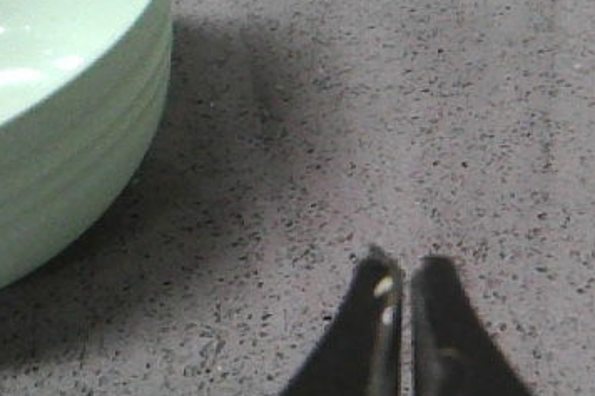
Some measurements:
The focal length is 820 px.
Do I correct left or right to get aligned with the bowl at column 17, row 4? Reply in plain English.
Answer: Going by the photo, left.
Along the approach direction, how far must the gripper still advance to reach the bowl (m)? Round it. Reply in plain English.
Answer: 0.25 metres in the pointing direction.
